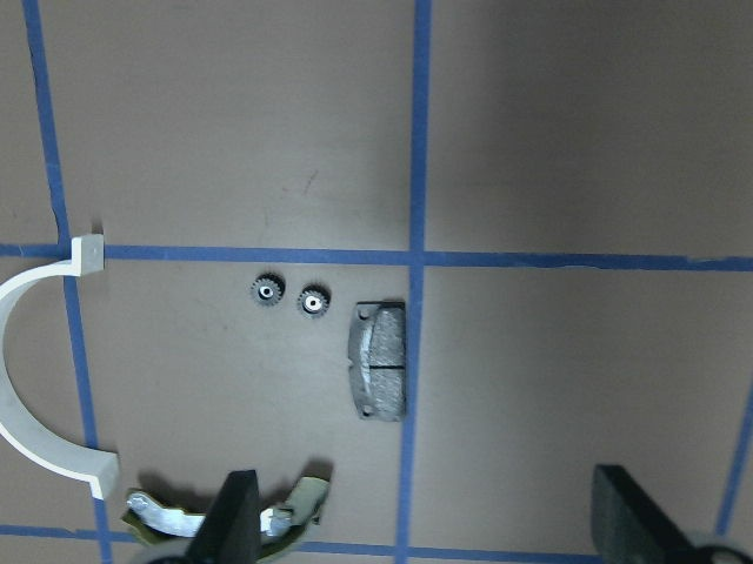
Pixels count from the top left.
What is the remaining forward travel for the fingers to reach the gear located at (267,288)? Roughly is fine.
0.22 metres from the fingertips.

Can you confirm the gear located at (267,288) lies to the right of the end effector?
No.

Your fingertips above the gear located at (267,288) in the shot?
No.

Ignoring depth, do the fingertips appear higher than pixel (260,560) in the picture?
Yes.

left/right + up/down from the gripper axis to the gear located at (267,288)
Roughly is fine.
It's 0.09 metres left and 0.03 metres up in the gripper's frame.

